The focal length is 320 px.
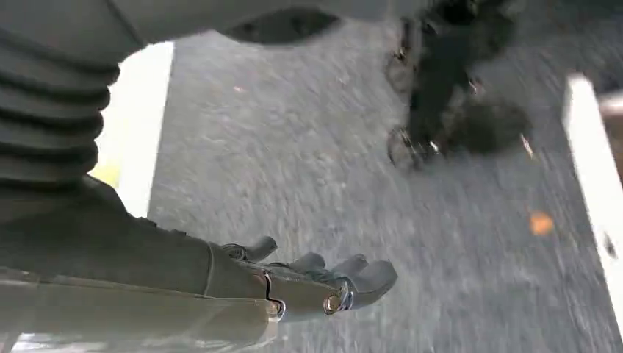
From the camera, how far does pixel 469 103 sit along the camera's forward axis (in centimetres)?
64.3

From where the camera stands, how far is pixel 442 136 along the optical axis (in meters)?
0.66

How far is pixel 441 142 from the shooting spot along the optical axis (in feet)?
2.17
